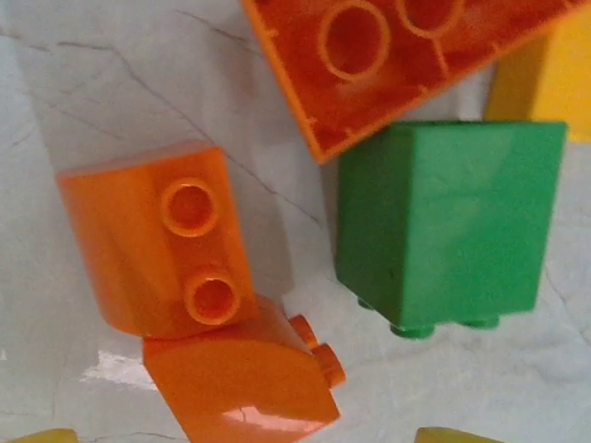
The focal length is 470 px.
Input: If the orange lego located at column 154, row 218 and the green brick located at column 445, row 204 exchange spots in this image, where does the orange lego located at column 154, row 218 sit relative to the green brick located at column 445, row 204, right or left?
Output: right
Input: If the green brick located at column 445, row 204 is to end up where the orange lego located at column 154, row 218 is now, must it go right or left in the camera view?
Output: left
